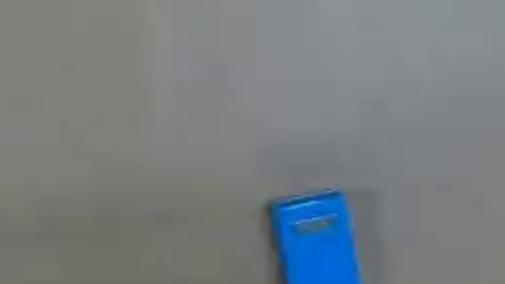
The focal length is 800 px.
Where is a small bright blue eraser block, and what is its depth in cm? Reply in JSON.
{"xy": [311, 224], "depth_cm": 58.0}
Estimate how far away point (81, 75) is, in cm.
60.1
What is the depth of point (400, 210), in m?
0.61
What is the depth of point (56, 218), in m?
0.61
